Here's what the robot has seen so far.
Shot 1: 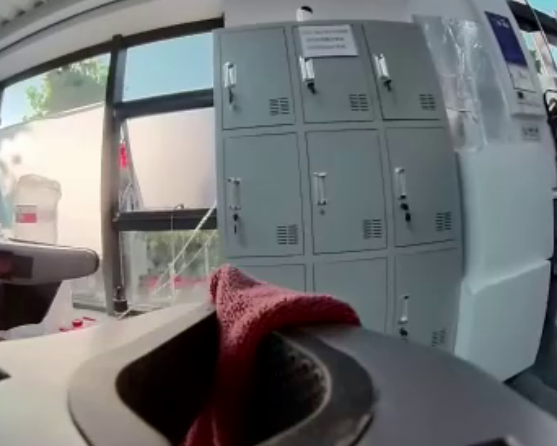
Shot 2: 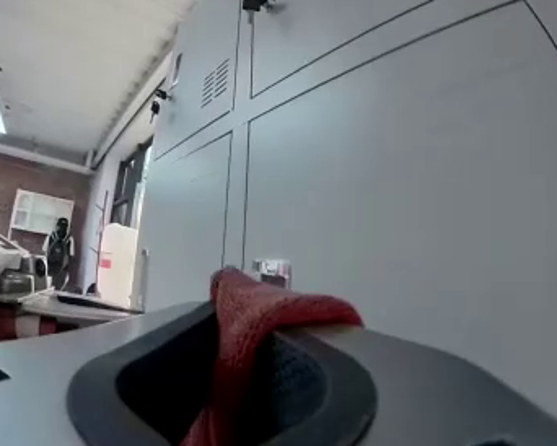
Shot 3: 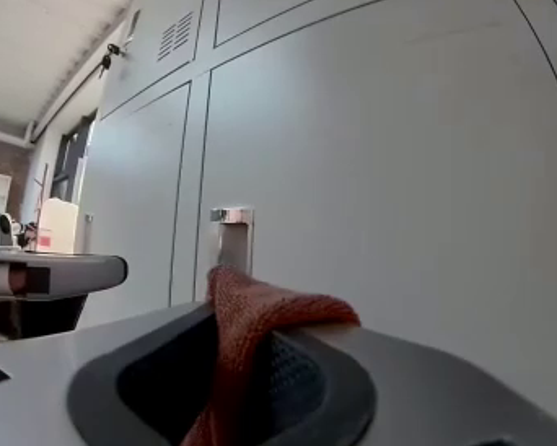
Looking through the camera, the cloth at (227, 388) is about ninety-four millimetres away.
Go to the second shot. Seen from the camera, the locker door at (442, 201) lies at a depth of one hundred thirty-five millimetres.
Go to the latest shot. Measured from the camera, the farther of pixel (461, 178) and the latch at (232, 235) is the latch at (232, 235).
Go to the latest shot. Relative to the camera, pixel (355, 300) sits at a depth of one hundred forty-three millimetres.
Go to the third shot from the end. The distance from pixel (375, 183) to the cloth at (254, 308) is eight hundred fifty-one millimetres.
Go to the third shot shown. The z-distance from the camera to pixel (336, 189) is one hundred fifty-two millimetres.
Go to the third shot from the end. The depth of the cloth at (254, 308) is ninety-four millimetres.
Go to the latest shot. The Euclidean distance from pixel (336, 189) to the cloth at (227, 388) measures one hundred twenty millimetres.
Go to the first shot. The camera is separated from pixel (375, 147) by eight hundred forty-four millimetres.
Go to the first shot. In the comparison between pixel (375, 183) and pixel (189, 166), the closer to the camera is pixel (375, 183).
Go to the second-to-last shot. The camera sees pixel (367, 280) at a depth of one hundred sixty millimetres.
